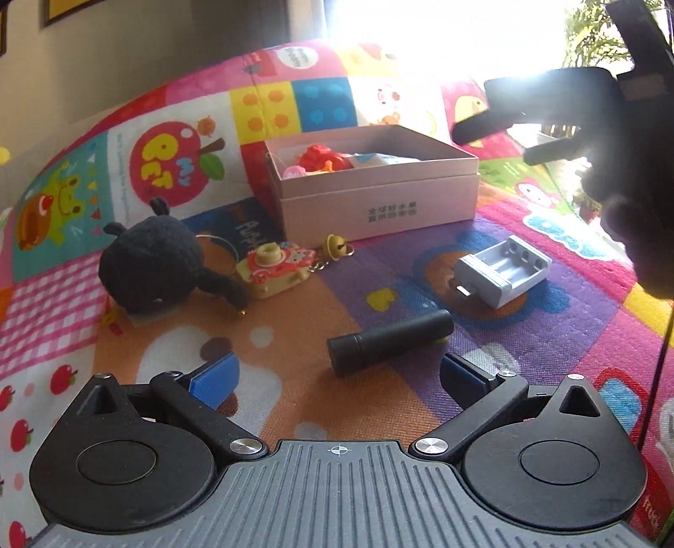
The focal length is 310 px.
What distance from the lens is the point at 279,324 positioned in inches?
8.33

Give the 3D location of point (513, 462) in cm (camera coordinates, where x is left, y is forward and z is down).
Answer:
(-3.7, 5.0, 3.9)

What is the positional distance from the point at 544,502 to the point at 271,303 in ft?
0.695

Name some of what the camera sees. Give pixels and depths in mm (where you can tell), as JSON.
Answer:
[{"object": "small gold bell", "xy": [335, 249], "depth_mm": 254}, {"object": "dark silhouette", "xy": [560, 114]}]

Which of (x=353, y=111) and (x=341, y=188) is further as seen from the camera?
(x=353, y=111)

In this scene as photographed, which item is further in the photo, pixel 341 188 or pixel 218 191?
pixel 218 191

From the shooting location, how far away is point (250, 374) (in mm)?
179

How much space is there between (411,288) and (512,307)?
0.261ft

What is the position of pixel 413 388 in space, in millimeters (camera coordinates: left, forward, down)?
(-41, 162, 60)

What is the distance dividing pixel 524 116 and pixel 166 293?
270mm

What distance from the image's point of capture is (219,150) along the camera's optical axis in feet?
1.324

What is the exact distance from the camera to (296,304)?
22.6cm

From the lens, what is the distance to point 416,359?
178 mm

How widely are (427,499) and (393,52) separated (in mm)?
665

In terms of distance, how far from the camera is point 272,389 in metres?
0.170

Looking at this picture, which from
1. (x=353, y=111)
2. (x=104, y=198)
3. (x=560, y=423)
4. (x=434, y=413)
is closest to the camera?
(x=560, y=423)

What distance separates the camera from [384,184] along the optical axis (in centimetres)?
26.4

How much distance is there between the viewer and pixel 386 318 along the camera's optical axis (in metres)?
0.208
